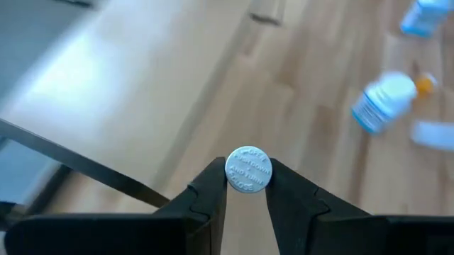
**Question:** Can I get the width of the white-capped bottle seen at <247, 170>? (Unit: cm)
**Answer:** About 1.8 cm.

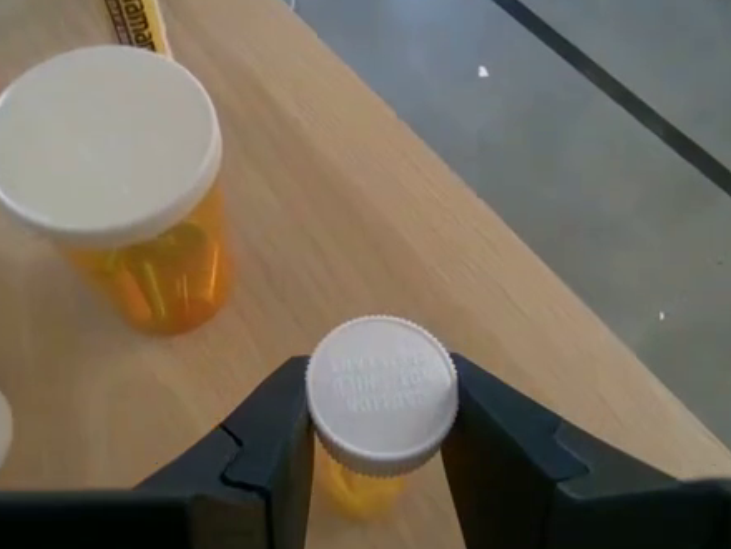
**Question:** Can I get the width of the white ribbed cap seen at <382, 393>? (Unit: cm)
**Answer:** About 2.5 cm.

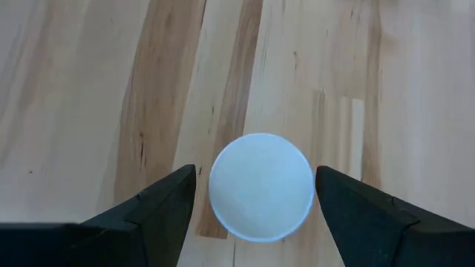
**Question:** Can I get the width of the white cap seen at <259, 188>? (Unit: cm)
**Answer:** About 4.4 cm.

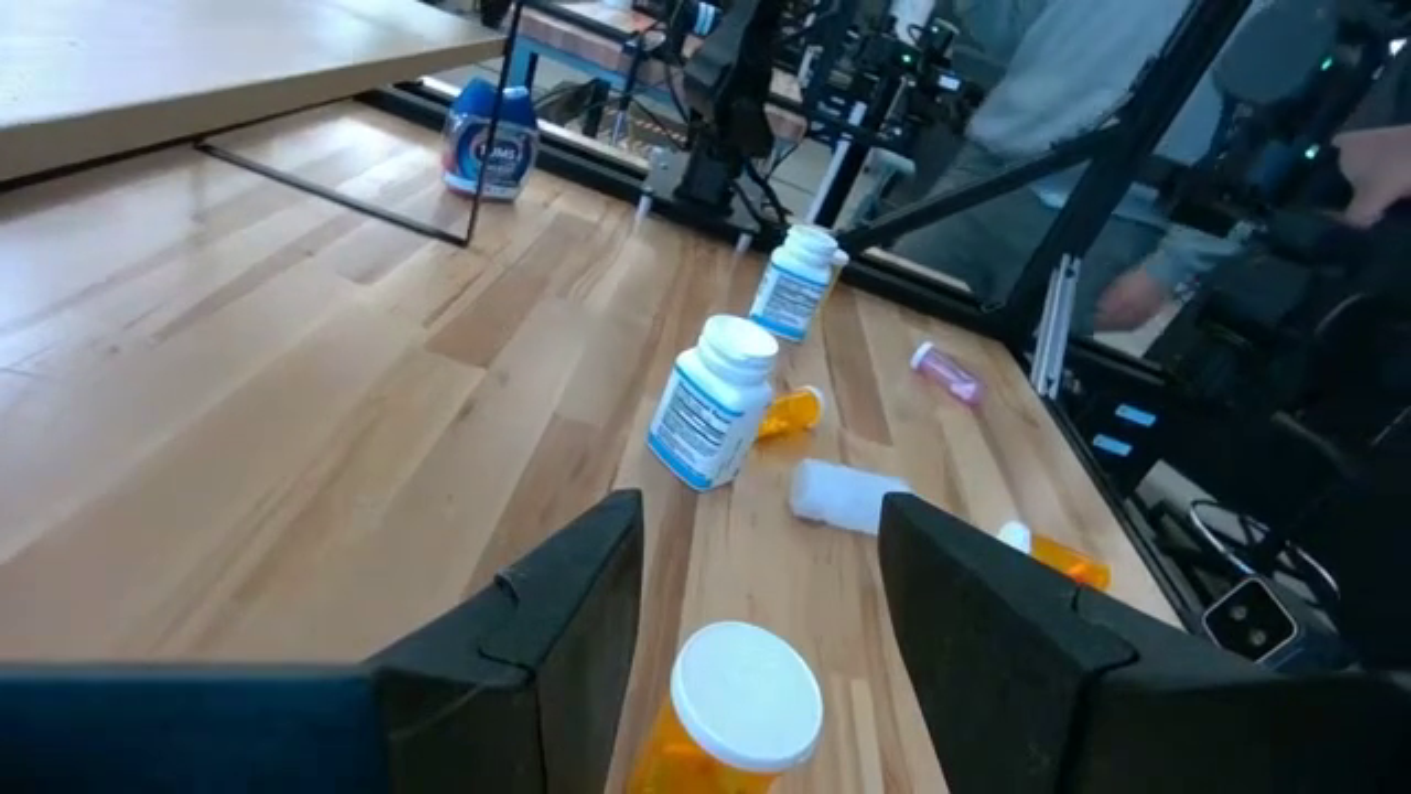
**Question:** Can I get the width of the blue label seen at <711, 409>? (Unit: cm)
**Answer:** About 4.7 cm.

